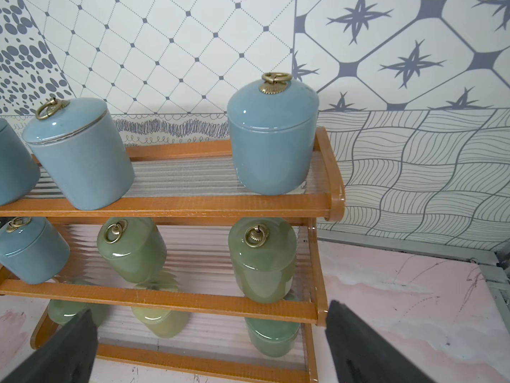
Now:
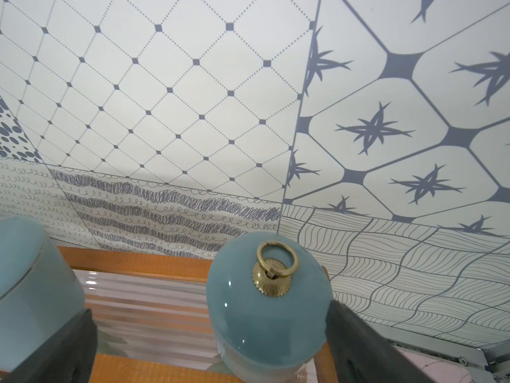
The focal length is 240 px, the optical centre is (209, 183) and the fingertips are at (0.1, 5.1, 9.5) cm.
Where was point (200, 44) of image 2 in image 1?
out of view
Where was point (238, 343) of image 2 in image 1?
[250, 123]
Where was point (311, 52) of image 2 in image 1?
out of view
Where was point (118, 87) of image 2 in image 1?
[146, 20]
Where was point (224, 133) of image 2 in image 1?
[235, 48]
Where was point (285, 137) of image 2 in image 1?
[286, 40]
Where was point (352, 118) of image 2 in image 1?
[339, 8]
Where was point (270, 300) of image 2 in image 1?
[272, 96]
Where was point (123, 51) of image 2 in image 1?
out of view
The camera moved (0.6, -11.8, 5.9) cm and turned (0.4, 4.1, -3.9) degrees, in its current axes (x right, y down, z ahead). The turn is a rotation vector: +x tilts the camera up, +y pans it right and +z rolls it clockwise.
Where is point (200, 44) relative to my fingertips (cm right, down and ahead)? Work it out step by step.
In image 1: out of view, so can't triangulate
Depth by eye ≈ 22.4 cm
Right of the camera ≈ -0.8 cm
Down from the camera ≈ -12.0 cm
Offset = (right, down, depth) − fingertips = (-0.8, -12.0, 22.4) − (0.1, 5.1, 9.5) = (-0.9, -17.1, 12.9) cm
Between the fingers? no
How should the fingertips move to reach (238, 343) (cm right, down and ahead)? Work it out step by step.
In image 1: (250, 123)
Lens distortion: small
Corrected for the turn = (250, 123) rotated by (-0.4, -4.1, 3.9) degrees = (236, 128)
Disparity in y = 128 − 343 = -215 px
Pixels from centre = 128 − 183 = -55 px
Depth = (focal length × move down − pixels from centre × move ahead) ÷ disparity = (240 × (-11.8) − (-55) × 5.9) ÷ (-215) = (-2832 − (-324.5)) ÷ (-215) = -2507.5 ÷ (-215) = 11.7 cm
Right of the camera ≈ 1.4 cm
Down from the camera ≈ 7.3 cm
Offset = (right, down, depth) − fingertips = (1.4, 7.3, 11.7) − (0.1, 5.1, 9.5) = (1.3, 2.2, 2.2) cm
Between the fingers? no
